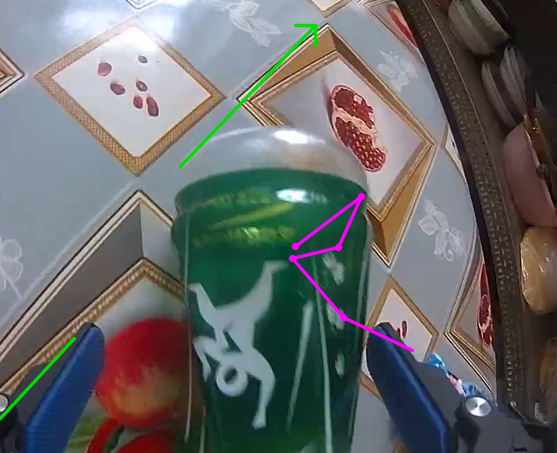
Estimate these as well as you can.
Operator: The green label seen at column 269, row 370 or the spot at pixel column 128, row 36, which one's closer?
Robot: The green label seen at column 269, row 370.
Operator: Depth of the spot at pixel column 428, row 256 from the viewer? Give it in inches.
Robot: About 9.9 inches.
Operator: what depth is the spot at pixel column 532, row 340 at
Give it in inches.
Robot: About 25.5 inches.
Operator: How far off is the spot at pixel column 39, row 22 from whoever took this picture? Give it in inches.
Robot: About 5.2 inches.
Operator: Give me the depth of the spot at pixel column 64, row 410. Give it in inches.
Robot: About 3.0 inches.
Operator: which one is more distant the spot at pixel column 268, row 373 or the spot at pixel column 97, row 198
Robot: The spot at pixel column 97, row 198.
